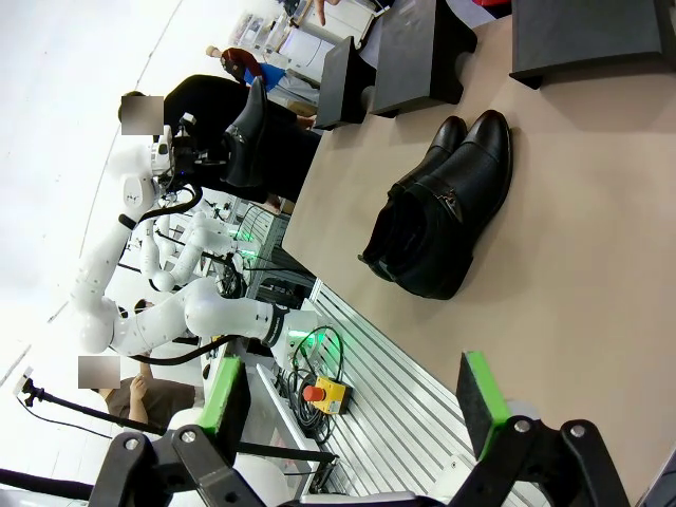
Relative to the camera, point (241, 31) is deeper than point (325, 456) by 303.4 centimeters.
Along the viewing axis, point (56, 247) lies beyond point (453, 296) by 357.1 centimeters.
The range offset of point (557, 87) beyond point (605, 354) is 12.5 centimeters.
The range from the camera to point (168, 172) is 86.8 centimeters.
